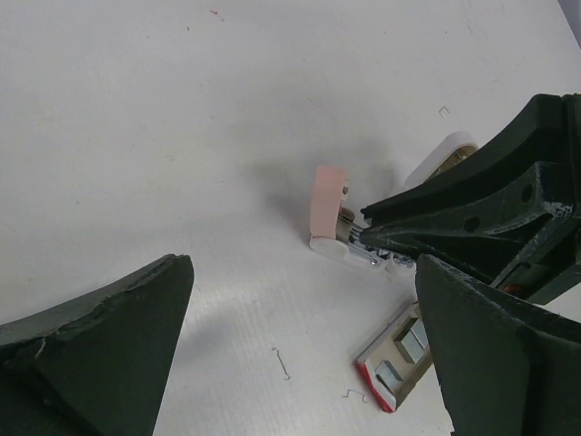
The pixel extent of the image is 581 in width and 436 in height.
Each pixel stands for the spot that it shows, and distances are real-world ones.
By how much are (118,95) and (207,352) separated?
0.155m

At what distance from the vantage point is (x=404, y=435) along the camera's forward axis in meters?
0.254

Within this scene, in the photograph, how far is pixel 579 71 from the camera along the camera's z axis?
0.565 m

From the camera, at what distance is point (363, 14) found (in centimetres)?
35.7

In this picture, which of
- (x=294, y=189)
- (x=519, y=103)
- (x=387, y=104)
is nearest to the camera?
(x=294, y=189)

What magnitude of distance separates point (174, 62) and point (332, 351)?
212 mm

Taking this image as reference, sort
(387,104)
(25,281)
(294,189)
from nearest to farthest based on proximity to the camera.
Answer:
(25,281) < (294,189) < (387,104)

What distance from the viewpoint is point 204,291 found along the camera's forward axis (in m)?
0.221

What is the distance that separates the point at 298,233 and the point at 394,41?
0.757ft

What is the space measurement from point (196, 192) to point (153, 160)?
0.099 feet

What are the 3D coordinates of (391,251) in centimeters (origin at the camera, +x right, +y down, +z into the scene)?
(6.3, 2.1, 24.1)

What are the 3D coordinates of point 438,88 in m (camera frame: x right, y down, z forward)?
(0.147, -0.128, 0.380)

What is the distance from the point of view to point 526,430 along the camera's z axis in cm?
7.3

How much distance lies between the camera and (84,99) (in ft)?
0.719

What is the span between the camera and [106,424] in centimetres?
9.1

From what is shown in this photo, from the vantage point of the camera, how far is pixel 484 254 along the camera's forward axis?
0.203m

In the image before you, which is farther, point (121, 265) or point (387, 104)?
point (387, 104)

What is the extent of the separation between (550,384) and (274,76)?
0.264m

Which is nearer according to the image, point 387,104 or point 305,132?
point 305,132

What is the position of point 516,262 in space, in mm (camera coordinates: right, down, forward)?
(106, 21, 179)

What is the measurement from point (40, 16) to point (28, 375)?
0.230 meters

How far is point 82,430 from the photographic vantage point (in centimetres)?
8.2

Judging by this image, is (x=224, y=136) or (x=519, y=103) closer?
(x=224, y=136)
